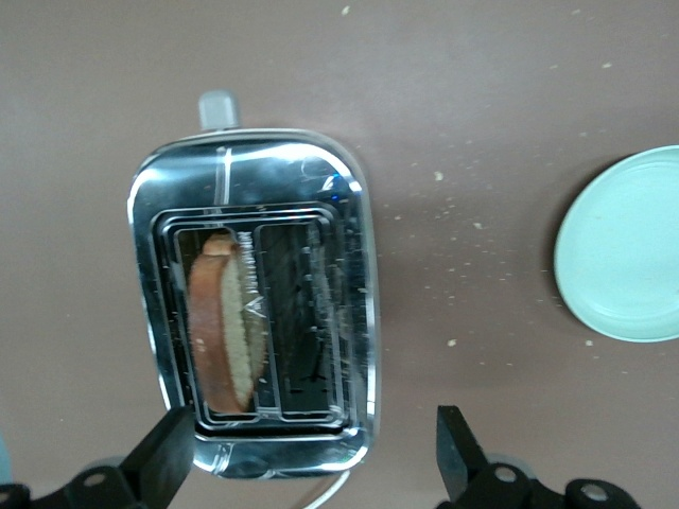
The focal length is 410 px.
From the end effector fingertips to the bread slice it is 3.7 inches.
The lateral correction needed for the round pale green plate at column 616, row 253 is to the right.
In the wrist view, the vertical jog that puts the tool tip in line with the round pale green plate is 1.8 inches up.
Moving straight along its axis, the tool tip reaches the level of the round pale green plate after 10.2 inches.
